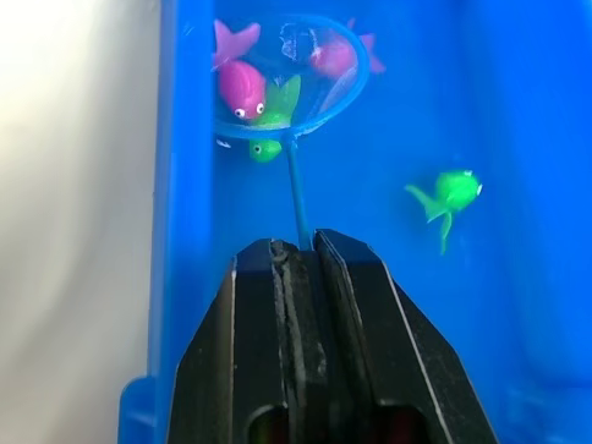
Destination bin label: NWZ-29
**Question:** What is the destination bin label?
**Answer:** The destination bin label is NWZ-29.

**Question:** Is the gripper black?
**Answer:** Yes, the gripper is black.

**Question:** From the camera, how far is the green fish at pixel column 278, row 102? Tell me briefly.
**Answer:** That's 17.8 cm.

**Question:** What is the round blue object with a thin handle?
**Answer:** It is a small net.

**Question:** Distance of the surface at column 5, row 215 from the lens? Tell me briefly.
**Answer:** Approximately 16.7 cm.

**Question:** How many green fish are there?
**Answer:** There are two green fish.

